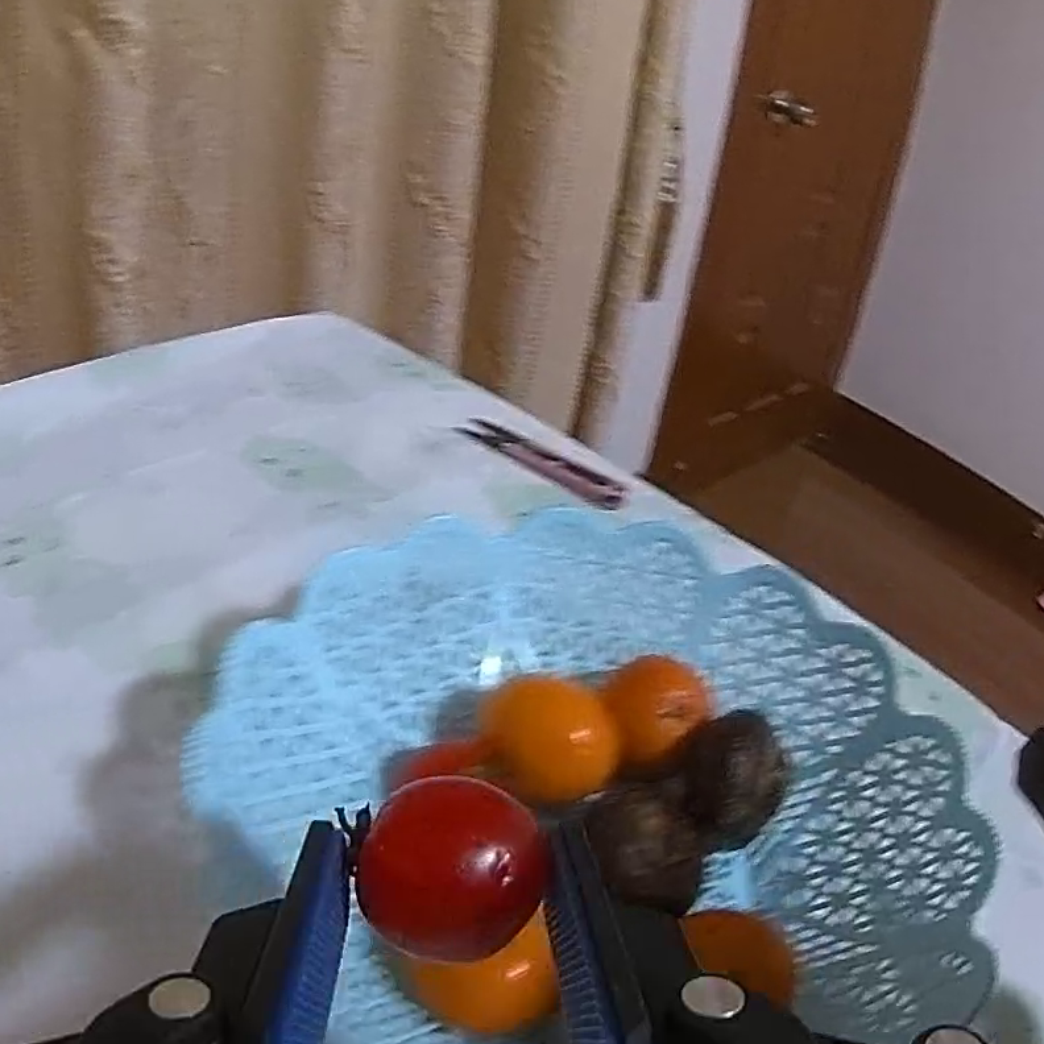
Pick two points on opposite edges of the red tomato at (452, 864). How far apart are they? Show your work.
Physical span ≈ 2.7 cm
Endpoints: (452, 777), (452, 961)
Span in pixels = 961 - 777 = 184 px
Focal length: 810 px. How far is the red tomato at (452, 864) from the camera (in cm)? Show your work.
Depth = focal length · physical span / span in pixels = 810 · 2.7 / 184 = 11.9 cm
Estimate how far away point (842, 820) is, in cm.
22.5
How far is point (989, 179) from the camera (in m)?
1.538
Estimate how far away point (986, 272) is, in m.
1.669
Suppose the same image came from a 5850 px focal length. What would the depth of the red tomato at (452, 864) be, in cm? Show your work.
Depth = focal length · physical span / span in pixels = 5850 · 2.7 / 184 = 85.8 cm
